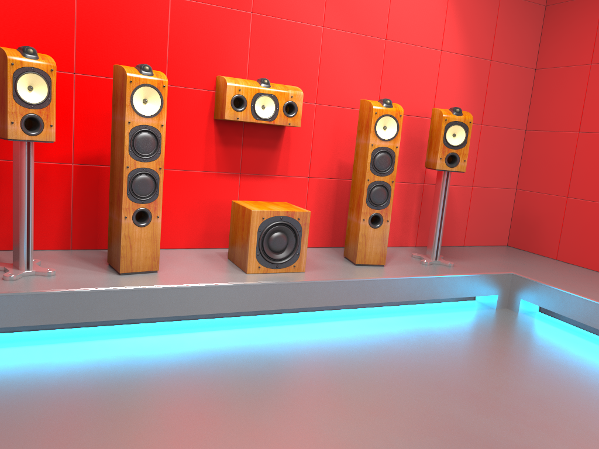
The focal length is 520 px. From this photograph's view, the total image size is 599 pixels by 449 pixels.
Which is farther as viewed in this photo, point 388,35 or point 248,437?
point 388,35

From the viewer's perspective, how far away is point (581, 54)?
393 centimetres

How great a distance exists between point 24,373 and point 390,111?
235 centimetres

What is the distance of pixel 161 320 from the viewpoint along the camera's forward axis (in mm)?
2723

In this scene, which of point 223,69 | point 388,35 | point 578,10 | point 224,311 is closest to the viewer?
point 224,311

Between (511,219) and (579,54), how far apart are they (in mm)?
1408

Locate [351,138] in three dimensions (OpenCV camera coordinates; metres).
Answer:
(0.37, -0.61, 3.68)

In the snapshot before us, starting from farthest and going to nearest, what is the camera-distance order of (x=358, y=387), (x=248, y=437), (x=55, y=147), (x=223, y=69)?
(x=223, y=69) → (x=55, y=147) → (x=358, y=387) → (x=248, y=437)

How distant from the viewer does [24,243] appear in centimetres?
245

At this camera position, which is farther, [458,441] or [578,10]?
[578,10]

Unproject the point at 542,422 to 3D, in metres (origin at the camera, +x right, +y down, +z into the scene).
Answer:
(0.96, 0.78, 2.05)

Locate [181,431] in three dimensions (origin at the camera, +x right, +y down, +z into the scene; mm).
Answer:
(-399, 703, 1758)

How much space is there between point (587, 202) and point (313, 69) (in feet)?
7.46

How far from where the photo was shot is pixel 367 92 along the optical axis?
3665mm

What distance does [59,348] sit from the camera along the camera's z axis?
2.30 m

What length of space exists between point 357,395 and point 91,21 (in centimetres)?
239

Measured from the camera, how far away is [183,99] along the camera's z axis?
10.3ft

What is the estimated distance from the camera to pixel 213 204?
3339mm

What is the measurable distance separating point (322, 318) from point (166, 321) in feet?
2.86

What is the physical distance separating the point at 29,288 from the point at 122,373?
1.97ft

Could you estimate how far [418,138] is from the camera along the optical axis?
392 cm

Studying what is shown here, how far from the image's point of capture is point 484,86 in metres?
4.10

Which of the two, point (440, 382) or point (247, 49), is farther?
point (247, 49)
